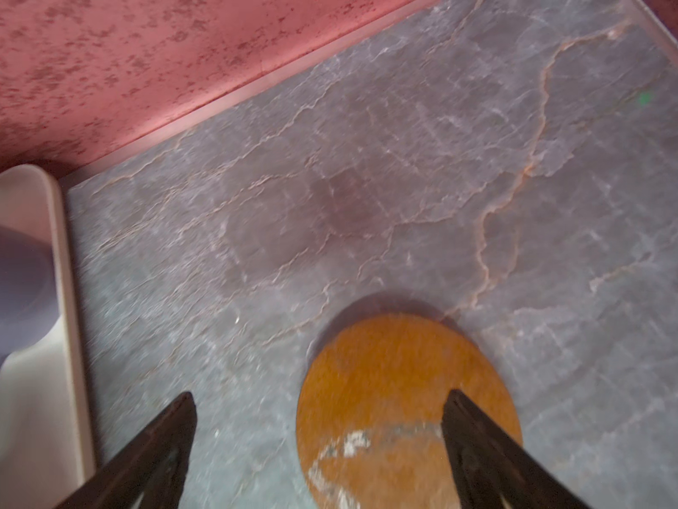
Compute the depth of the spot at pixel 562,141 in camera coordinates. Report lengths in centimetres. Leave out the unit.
18
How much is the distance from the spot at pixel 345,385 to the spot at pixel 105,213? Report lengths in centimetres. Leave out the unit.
21
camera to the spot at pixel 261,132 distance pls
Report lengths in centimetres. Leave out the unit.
20
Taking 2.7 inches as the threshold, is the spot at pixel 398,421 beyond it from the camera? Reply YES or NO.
YES.
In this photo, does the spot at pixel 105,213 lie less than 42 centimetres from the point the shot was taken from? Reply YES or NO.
YES.
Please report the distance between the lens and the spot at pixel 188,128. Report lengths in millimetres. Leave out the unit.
211
